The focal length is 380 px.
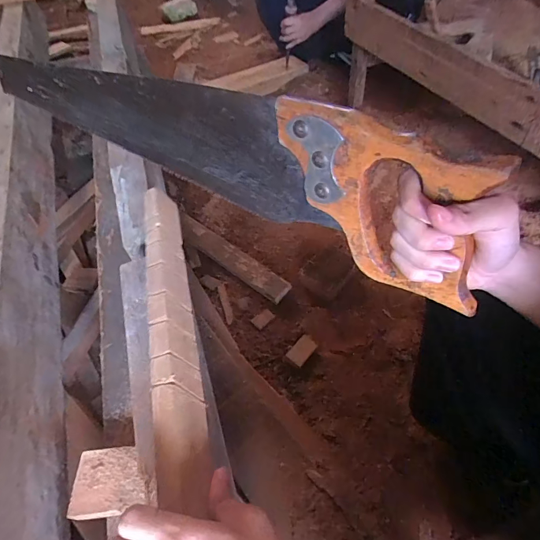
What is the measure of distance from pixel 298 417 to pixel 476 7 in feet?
4.428

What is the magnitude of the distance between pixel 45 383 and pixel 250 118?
41.8 cm

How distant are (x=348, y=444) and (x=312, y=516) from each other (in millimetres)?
133

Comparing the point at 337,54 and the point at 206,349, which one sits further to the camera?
the point at 337,54

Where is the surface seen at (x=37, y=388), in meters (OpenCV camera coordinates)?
(-0.276, 0.142, 0.475)

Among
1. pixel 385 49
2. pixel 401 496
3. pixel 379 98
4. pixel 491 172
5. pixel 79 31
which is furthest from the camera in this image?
pixel 79 31

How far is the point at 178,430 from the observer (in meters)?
0.298

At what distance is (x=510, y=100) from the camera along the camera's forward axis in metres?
0.743

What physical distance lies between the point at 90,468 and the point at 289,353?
18.09 inches

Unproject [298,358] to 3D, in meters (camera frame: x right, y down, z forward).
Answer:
(0.063, 0.185, 0.792)

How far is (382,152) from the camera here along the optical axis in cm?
25.4

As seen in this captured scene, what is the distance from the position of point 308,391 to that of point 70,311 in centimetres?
56.6

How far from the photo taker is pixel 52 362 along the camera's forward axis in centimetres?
52.7

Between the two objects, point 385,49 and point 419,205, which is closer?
point 419,205

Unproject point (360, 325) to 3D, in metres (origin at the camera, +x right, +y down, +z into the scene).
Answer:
(0.199, 0.120, 0.815)

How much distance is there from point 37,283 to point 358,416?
0.585m

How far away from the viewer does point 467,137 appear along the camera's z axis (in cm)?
119.1

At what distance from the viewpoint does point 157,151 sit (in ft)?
1.244

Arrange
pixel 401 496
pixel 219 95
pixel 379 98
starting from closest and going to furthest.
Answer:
1. pixel 219 95
2. pixel 401 496
3. pixel 379 98

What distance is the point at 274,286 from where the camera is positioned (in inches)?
34.57

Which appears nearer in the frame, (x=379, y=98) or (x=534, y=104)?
(x=534, y=104)

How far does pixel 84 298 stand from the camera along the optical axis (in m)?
0.917

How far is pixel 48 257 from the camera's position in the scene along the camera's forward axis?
0.642 m
